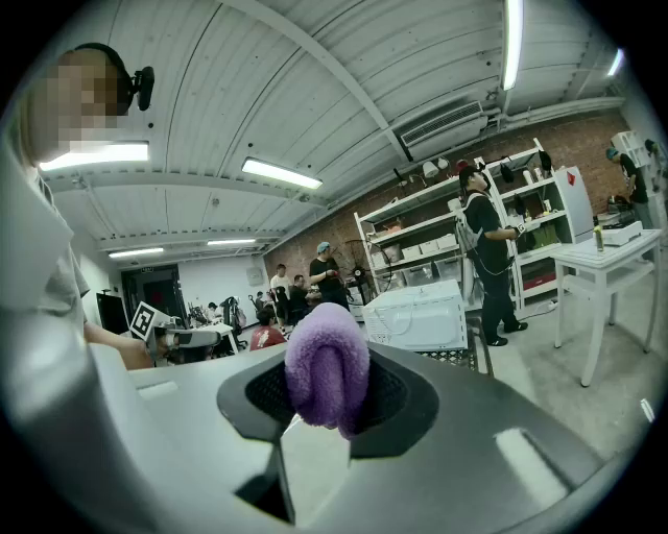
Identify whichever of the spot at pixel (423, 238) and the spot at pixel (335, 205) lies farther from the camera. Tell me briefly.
Looks like the spot at pixel (335, 205).

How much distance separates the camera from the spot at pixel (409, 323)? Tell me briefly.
Estimated at 0.59m.

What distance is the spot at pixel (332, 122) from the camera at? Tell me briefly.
Its depth is about 1.56m.

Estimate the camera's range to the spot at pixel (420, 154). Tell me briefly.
Depth: 2.10m.

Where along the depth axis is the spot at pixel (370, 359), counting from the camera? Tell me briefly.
About 0.08m from the camera.

